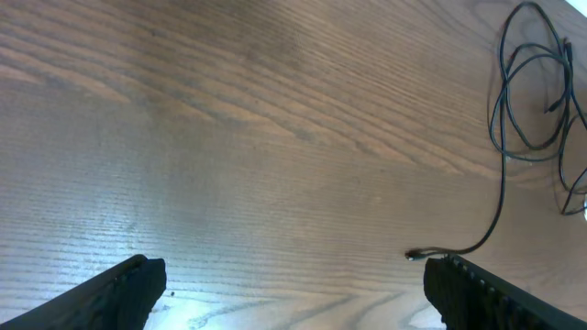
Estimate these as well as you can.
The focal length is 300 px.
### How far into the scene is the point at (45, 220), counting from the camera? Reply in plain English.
It's 23.3 cm away.

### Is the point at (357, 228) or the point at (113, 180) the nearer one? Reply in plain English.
Should be the point at (113, 180).

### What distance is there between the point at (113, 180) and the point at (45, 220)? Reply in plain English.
Roughly 5.6 cm.

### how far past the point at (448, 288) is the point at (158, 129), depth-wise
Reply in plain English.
The gap is 17.8 cm.

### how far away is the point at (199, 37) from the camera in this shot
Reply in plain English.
The point at (199, 37) sits about 27.3 cm away.

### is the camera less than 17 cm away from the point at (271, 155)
No

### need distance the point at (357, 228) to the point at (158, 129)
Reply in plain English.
My estimate is 25.1 cm.

